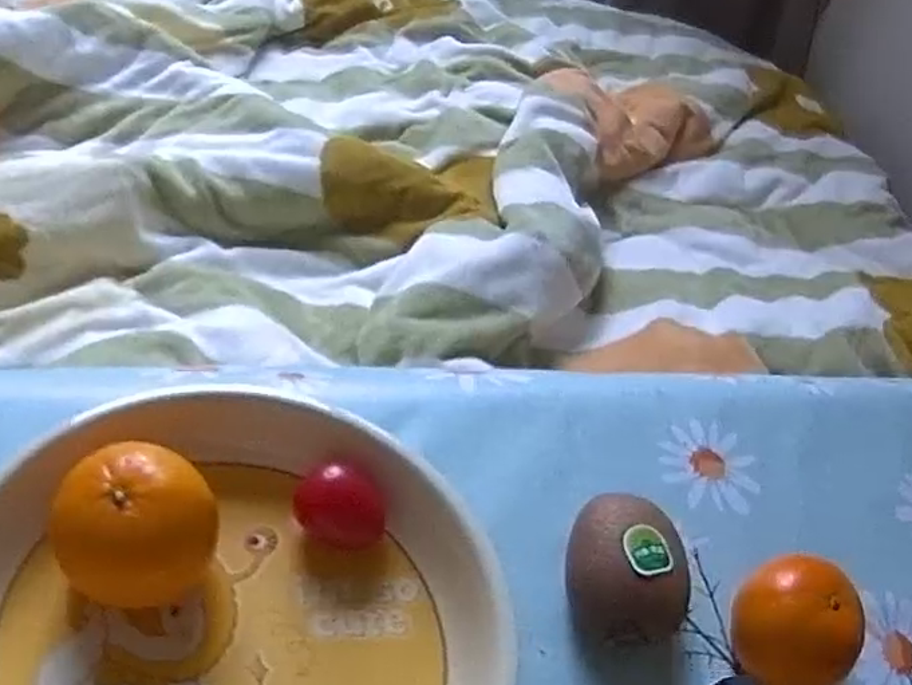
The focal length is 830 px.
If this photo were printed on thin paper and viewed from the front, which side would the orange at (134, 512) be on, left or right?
Left.
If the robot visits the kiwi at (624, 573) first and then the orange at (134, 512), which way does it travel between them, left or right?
Left.
